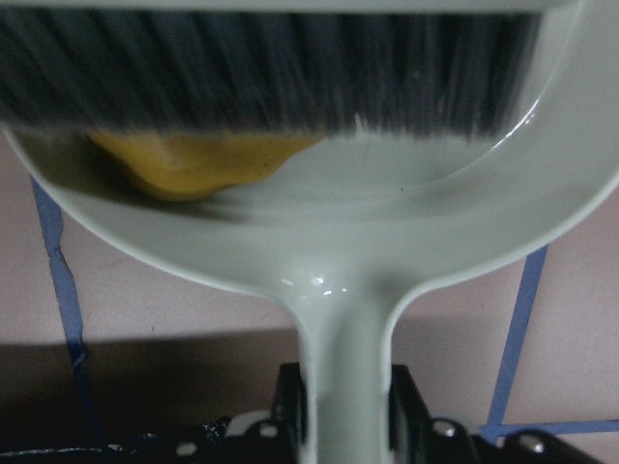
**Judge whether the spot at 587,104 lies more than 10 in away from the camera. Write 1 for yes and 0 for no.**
0

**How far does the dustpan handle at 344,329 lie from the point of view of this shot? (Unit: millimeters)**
It's 142 mm away.

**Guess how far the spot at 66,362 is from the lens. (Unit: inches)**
Roughly 9.4 in.

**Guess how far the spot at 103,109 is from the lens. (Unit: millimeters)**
About 124 mm from the camera.

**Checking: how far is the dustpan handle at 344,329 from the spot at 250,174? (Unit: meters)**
I'd say 0.063 m.

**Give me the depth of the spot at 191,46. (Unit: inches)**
The camera is 4.5 in from the spot at 191,46.

